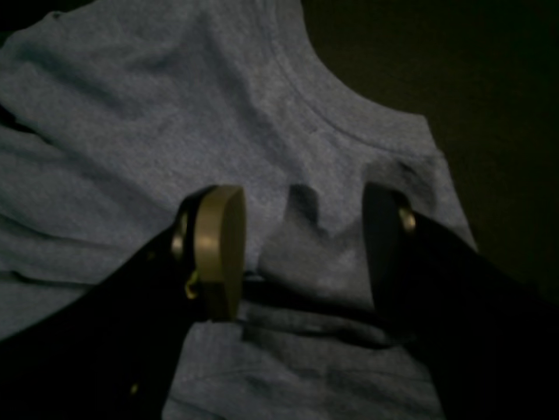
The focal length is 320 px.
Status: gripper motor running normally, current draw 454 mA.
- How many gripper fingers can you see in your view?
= I can see two gripper fingers.
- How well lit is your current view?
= Dimly lit, with deep shadows.
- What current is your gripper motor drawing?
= My gripper motor is drawing 454 mA.
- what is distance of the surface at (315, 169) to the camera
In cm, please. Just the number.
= 19.0
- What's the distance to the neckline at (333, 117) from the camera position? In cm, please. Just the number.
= 19.5
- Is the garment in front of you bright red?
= No, the garment is a muted greyish blue.
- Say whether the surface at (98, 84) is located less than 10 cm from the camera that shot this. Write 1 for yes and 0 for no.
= 0
